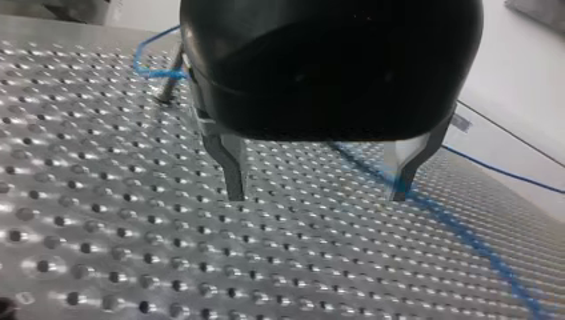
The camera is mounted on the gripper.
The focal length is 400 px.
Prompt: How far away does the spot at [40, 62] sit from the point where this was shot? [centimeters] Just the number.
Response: 30

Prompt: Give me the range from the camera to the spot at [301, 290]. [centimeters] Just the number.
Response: 23

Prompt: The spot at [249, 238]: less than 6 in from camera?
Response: No.

